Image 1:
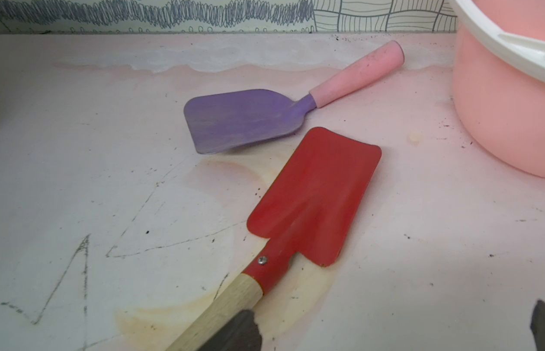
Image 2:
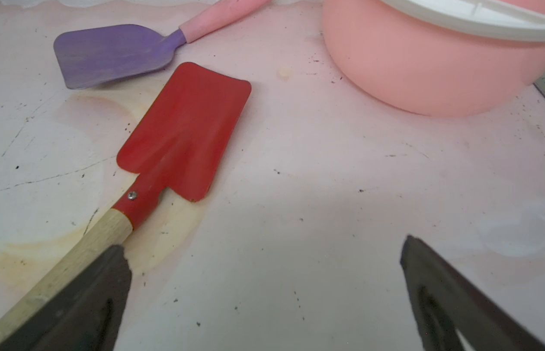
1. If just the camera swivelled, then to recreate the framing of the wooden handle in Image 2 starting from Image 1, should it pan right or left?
Right.
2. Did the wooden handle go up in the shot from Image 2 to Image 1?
No.
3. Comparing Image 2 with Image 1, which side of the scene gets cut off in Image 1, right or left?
Right.
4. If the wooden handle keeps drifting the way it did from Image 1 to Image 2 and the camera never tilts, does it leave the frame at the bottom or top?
Top.
